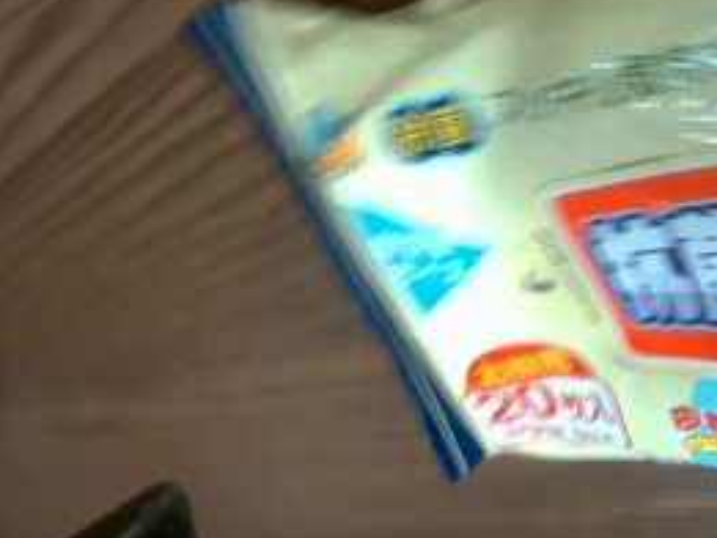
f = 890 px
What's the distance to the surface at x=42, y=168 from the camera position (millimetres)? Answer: The depth is 291mm.
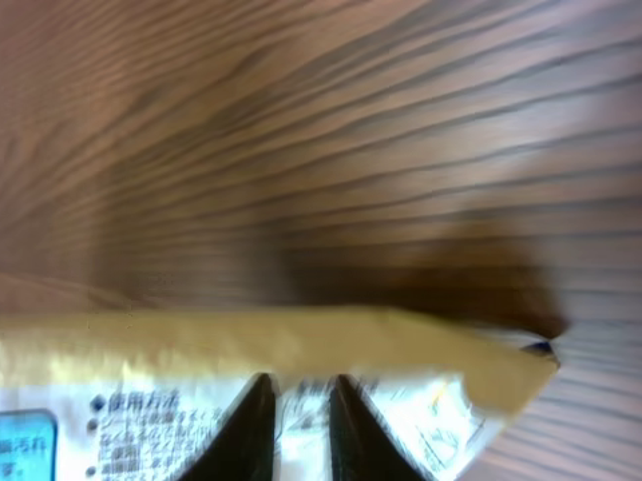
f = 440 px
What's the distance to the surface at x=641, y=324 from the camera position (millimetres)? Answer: The depth is 126mm.
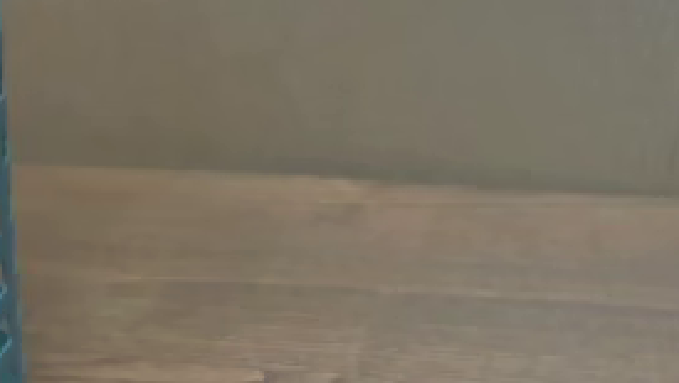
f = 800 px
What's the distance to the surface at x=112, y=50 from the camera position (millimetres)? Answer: The depth is 625mm.
